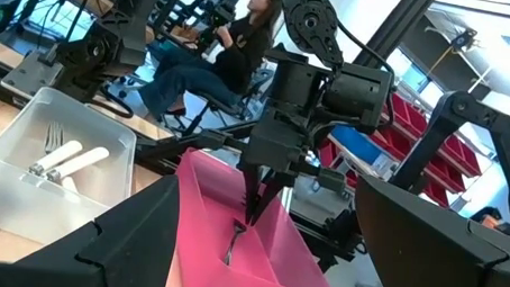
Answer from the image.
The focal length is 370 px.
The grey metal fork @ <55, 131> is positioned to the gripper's left.
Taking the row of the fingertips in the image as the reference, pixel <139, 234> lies below it.
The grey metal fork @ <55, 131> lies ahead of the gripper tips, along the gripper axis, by 32.1 centimetres.
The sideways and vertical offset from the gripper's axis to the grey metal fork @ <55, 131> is 23.3 centimetres left and 10.0 centimetres down.
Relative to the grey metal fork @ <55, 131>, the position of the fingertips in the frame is lower.
